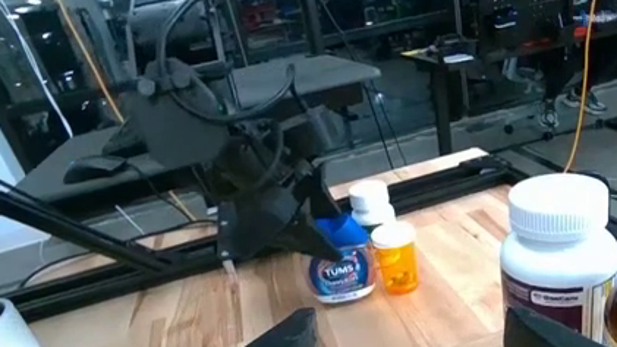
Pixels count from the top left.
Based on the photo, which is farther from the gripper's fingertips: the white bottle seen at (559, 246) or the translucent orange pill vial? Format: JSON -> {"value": "translucent orange pill vial"}
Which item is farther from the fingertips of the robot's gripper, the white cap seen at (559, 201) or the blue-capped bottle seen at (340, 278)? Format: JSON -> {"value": "blue-capped bottle"}
